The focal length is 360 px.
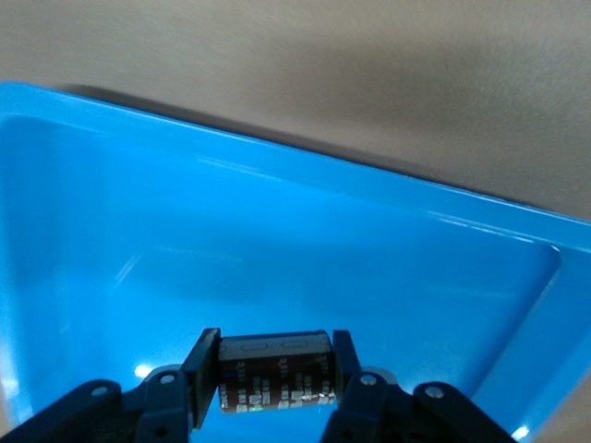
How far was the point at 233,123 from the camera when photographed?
176mm

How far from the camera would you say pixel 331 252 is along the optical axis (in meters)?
0.205

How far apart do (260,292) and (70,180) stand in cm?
12.2

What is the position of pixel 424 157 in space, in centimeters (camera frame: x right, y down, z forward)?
(6.3, -3.4, 17.9)

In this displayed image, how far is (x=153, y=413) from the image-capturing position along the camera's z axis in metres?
0.091

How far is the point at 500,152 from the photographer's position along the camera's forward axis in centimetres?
17.5

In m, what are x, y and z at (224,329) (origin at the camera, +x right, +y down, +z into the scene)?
(-0.048, 0.068, 0.233)

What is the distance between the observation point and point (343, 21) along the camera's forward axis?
0.155m

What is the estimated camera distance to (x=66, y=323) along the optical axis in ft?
0.765

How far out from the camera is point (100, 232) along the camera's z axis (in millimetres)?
206

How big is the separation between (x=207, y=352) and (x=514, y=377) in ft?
0.649

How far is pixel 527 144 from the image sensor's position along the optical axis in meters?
0.173

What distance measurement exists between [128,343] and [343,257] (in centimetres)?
16.0

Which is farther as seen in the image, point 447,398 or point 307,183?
point 307,183

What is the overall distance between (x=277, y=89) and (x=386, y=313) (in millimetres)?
145

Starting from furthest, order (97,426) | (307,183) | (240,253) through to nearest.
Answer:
(240,253) > (307,183) > (97,426)

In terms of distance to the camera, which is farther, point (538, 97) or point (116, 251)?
point (116, 251)

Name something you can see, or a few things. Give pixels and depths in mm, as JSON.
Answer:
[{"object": "capacitor", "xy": [275, 370], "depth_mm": 139}, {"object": "blue tray", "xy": [278, 232], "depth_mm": 201}]
